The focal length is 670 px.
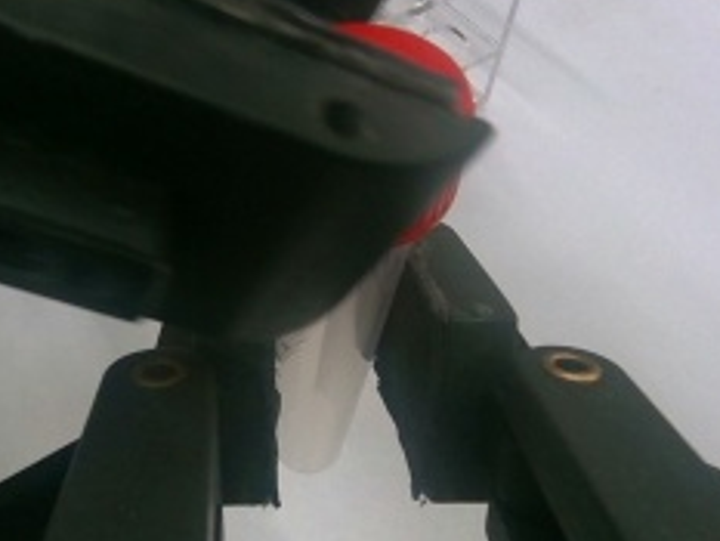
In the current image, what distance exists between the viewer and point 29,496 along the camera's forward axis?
7.6 cm

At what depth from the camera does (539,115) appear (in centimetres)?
28.5

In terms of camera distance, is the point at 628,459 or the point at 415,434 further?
the point at 415,434

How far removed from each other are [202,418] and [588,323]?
7.25 inches

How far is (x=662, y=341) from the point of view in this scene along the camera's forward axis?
0.761 feet

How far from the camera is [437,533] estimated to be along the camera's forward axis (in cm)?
19.3

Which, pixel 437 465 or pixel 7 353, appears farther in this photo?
pixel 7 353

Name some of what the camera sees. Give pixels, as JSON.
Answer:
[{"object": "cap", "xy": [424, 60]}]

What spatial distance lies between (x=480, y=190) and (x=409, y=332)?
17.1cm

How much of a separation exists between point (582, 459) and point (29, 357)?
0.635 ft

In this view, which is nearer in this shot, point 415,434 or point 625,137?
point 415,434

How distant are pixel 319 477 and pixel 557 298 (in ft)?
0.336

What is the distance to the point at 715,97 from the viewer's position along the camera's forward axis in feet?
0.977

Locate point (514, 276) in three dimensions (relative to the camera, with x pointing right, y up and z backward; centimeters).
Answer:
(5.3, -0.2, -24.2)

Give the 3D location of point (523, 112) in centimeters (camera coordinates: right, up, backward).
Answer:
(6.6, 6.5, -28.6)

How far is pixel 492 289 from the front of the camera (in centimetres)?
9.8

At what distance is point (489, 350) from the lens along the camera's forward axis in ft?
0.302

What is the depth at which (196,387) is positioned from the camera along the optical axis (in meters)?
0.081
